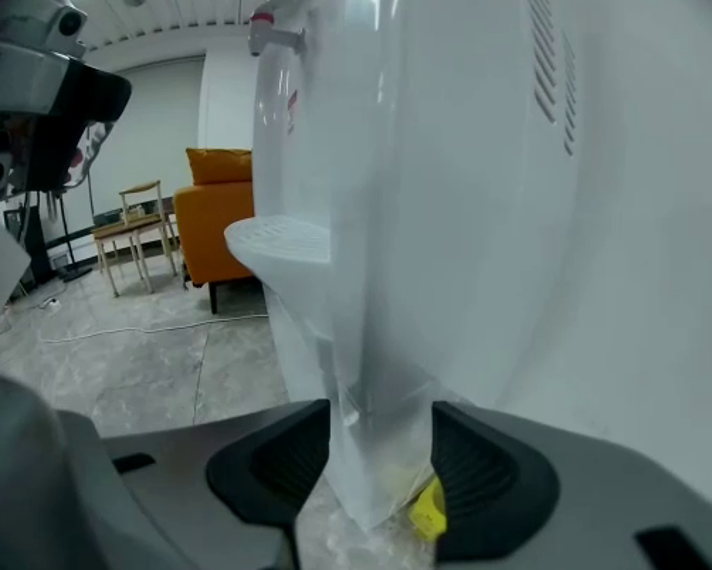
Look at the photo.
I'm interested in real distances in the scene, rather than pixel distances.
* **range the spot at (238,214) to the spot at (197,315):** 49.2 cm
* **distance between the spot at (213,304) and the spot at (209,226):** 34.3 cm
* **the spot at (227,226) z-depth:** 79.9 cm
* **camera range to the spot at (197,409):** 45.4 cm
